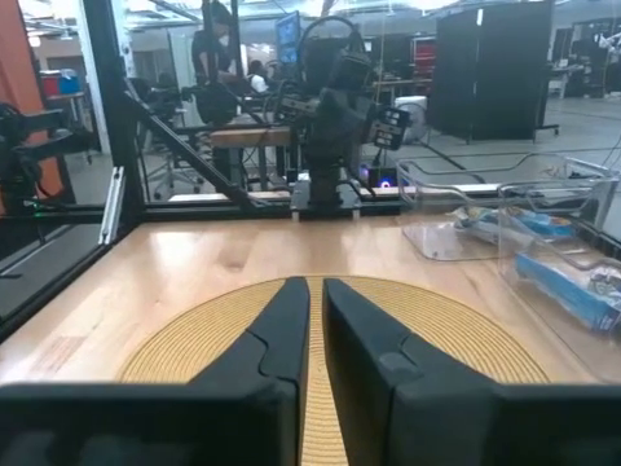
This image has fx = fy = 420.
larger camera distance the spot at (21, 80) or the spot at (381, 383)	The spot at (21, 80)
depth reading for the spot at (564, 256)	22.0 in
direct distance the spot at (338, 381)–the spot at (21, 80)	138.6 in
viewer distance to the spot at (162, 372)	14.1 in
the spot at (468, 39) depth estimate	210.8 in
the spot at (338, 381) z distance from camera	3.6 in
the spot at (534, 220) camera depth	24.5 in
